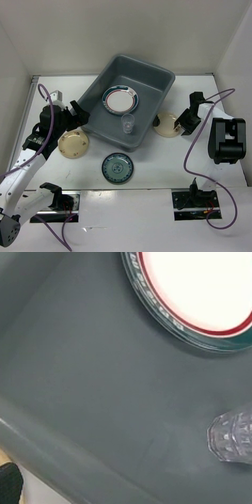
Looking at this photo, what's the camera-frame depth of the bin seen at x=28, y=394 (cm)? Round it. 35 centimetres
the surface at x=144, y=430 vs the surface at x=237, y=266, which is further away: The surface at x=237, y=266
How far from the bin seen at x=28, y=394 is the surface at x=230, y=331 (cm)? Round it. 22 centimetres
